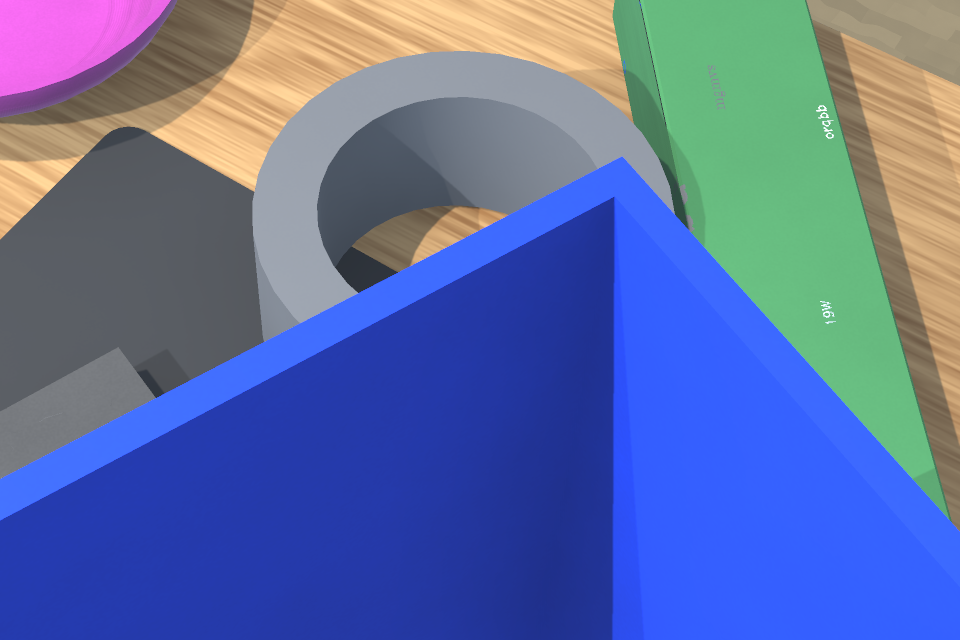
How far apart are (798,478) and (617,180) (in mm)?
50

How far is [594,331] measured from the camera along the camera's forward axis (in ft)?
0.96

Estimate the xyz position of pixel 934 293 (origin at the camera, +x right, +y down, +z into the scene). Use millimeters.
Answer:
(130, -8, 532)

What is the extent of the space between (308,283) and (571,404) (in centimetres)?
16.5

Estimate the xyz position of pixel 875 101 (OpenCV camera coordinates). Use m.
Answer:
(0.122, -0.067, 0.571)

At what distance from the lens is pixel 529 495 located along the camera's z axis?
0.33 m

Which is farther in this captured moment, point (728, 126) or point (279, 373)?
point (728, 126)

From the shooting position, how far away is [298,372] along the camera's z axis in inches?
9.83

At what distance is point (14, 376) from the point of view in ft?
1.65

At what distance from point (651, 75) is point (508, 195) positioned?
0.05 m

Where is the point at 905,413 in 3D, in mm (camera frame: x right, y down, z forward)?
(106, 23, 462)

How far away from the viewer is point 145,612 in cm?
27.5

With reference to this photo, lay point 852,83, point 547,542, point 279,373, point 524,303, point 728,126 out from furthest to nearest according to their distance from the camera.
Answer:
point 852,83 → point 728,126 → point 547,542 → point 524,303 → point 279,373

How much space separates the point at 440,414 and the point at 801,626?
0.06 m

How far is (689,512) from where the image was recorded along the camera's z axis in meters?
0.29

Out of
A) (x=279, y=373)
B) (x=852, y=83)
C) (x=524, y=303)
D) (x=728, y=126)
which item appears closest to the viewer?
(x=279, y=373)

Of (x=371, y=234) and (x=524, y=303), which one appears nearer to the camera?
(x=524, y=303)

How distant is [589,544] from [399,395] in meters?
0.08

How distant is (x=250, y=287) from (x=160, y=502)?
270 mm

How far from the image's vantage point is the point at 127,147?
1.795 feet

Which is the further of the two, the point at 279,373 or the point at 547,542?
the point at 547,542

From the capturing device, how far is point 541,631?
0.39 m

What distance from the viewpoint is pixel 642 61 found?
21.25 inches
